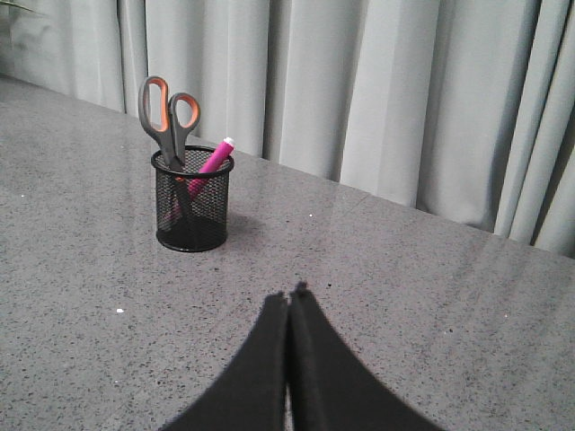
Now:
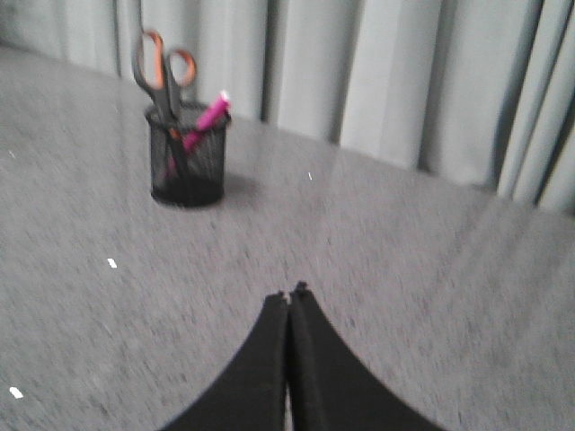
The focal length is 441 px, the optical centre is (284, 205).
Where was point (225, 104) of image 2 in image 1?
[229, 149]
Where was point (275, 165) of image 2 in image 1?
[277, 205]
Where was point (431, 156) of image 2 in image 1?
[429, 196]
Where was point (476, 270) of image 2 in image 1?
[473, 316]
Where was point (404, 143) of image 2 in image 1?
[403, 182]
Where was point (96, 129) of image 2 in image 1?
[103, 168]
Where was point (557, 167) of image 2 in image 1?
[551, 208]
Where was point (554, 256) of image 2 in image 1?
[550, 300]
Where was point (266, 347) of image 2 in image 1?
on the gripper
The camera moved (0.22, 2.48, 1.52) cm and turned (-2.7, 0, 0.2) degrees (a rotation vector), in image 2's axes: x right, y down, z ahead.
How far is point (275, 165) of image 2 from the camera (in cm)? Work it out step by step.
Same point in image 1: (277, 205)
Lens distortion: small
Corrected for the turn = (277, 205) rotated by (2.7, 0, -0.2) degrees = (277, 184)
Shift in y = 184 - 165 = 19 px
Pixels from centre = 184 - 205 = -21 px
Depth = (focal length * move down - pixels from centre * move ahead) / shift = (441 * 2.48 - (-21) * 1.52) / 19 = (1093.68 - (-31.92)) / 19 = 1125.6 / 19 = 59.2 cm
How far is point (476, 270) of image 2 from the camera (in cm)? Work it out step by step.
Same point in image 1: (473, 316)
Lens distortion: small
Corrected for the turn = (473, 316) rotated by (2.7, 0, -0.2) degrees = (471, 293)
Shift in y = 293 - 270 = 23 px
Pixels from centre = 293 - 205 = 88 px
Depth = (focal length * move down - pixels from centre * move ahead) / shift = (441 * 2.48 - 88 * 1.52) / 23 = (1093.68 - 133.76) / 23 = 959.92 / 23 = 41.7 cm
